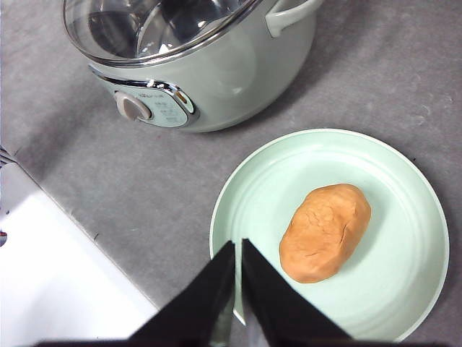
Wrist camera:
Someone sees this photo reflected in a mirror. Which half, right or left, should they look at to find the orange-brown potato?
left
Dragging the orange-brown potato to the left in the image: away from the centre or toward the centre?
toward the centre
